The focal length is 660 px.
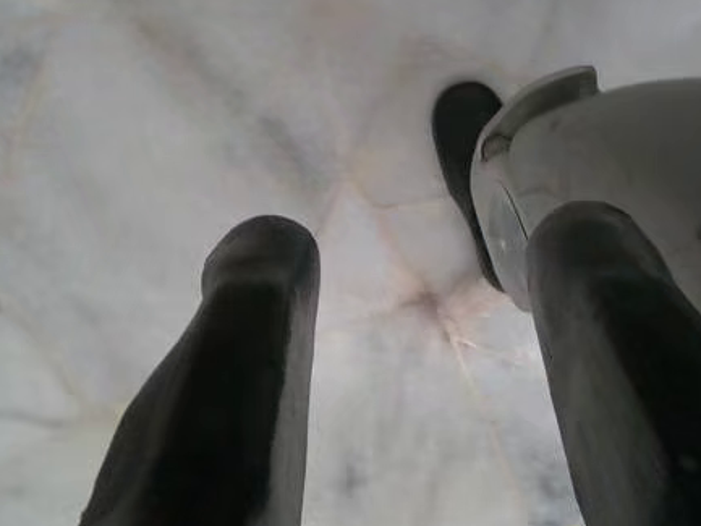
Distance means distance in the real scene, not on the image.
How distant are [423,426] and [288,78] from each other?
34.0 centimetres

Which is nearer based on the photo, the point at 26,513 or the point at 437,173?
the point at 437,173

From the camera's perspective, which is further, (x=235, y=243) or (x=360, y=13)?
(x=360, y=13)

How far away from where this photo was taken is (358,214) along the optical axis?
56.6 cm

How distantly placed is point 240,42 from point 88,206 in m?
0.201

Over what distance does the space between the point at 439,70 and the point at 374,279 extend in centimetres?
18.9

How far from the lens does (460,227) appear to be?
56.1 centimetres

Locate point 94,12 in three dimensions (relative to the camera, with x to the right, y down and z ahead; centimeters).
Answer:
(-21.3, -20.9, 53.5)

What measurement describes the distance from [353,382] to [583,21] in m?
0.373

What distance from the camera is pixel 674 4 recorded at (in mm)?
490

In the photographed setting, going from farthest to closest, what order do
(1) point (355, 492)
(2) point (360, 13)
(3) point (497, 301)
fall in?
(1) point (355, 492), (3) point (497, 301), (2) point (360, 13)

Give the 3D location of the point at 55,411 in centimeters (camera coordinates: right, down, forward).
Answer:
(-28.2, 14.2, 64.8)

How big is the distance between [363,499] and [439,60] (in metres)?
0.420

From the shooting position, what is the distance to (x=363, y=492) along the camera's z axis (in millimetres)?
651

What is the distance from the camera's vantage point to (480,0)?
50.2 centimetres

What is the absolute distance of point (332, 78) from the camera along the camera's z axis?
53.2cm

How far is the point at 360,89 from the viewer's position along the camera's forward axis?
533mm

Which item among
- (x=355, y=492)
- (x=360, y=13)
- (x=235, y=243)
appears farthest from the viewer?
(x=355, y=492)

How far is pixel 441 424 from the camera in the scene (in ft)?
2.035

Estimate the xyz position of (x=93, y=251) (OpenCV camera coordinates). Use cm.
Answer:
(-23.2, -1.1, 59.9)

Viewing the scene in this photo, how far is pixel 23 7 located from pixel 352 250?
34.4cm

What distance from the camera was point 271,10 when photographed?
20.50 inches

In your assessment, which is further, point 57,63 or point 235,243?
point 57,63
